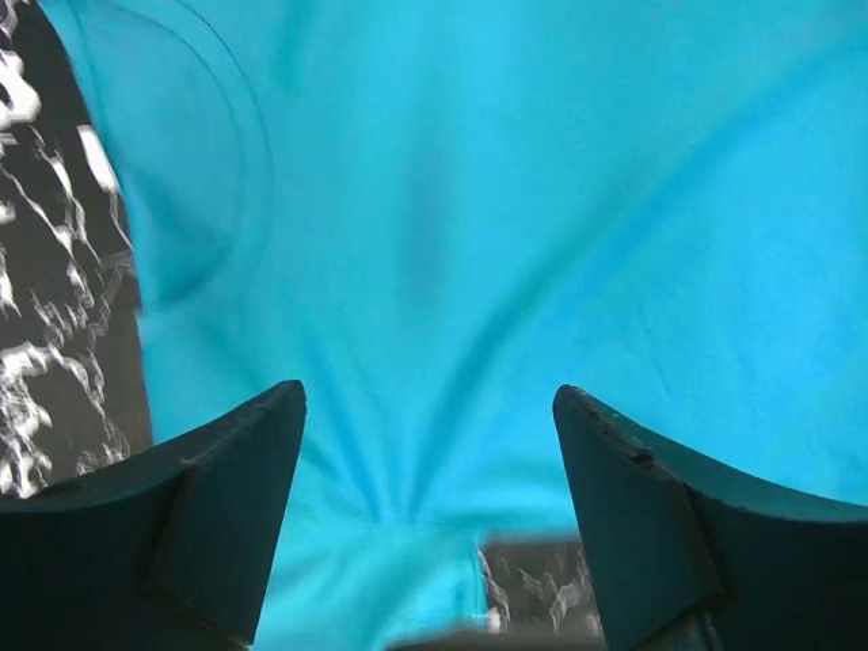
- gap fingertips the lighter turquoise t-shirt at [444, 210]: 6.3 inches
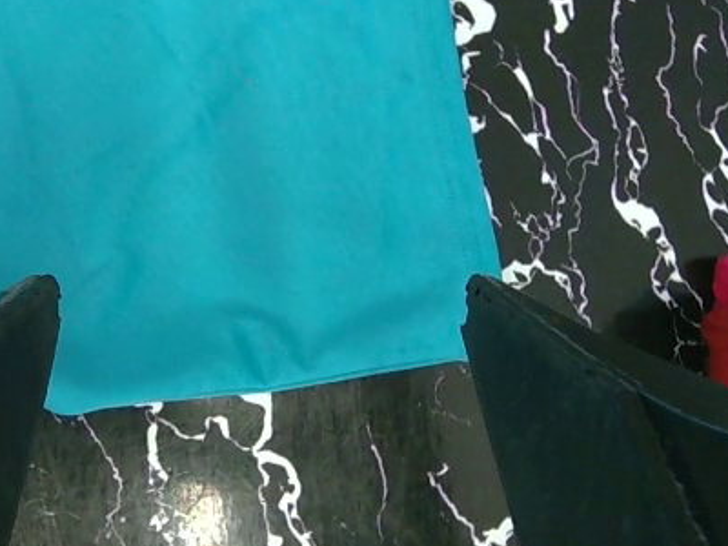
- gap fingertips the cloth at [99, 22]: 8.6 inches
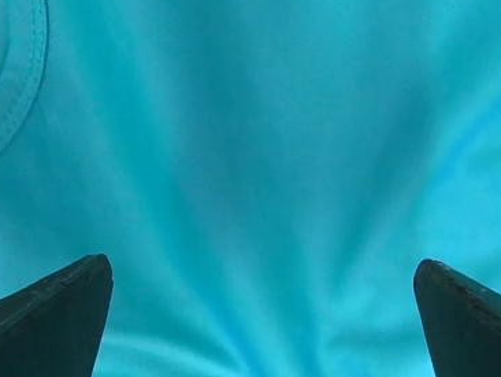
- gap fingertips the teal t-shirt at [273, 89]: 2.7 inches
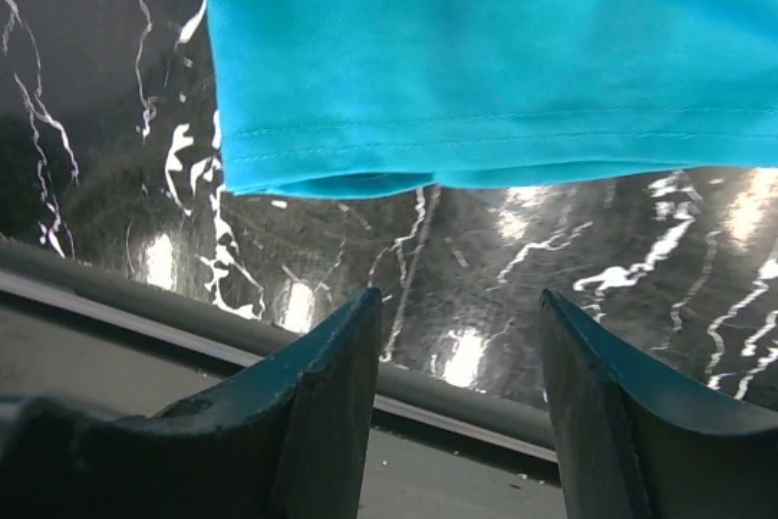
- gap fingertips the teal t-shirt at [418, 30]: 3.3 inches
